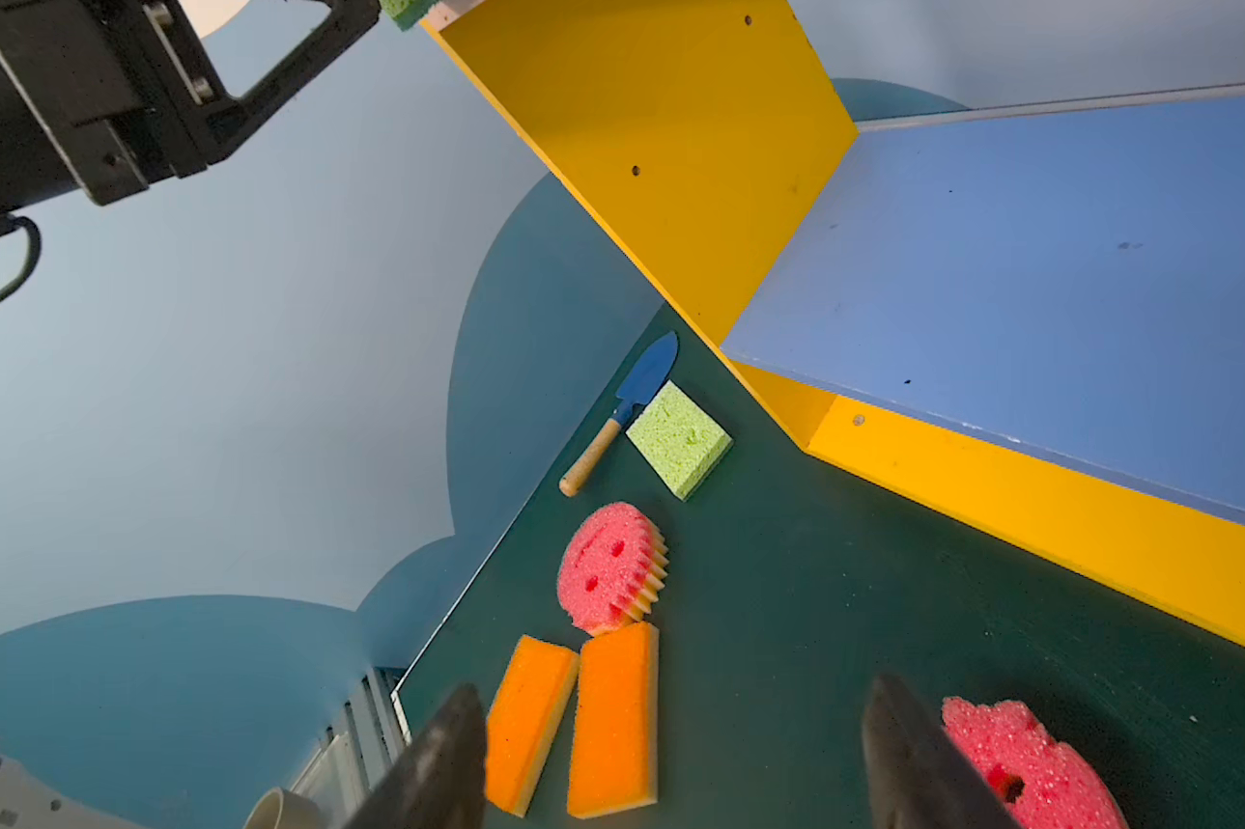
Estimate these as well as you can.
(1) The pink sponge at (1064, 808) sits toward which compass direction, west or east, if this photo was taken with the camera level and looking south?
Solution: west
(2) Say someone nudges the pink sponge at (1064, 808) straight toward the middle of the picture. Would it slide left or right?
Solution: left
(3) Sorting items by how far they are from the camera, farthest first, does the green sponge at (678, 438) come after the pink sponge at (1064, 808)?
Solution: no
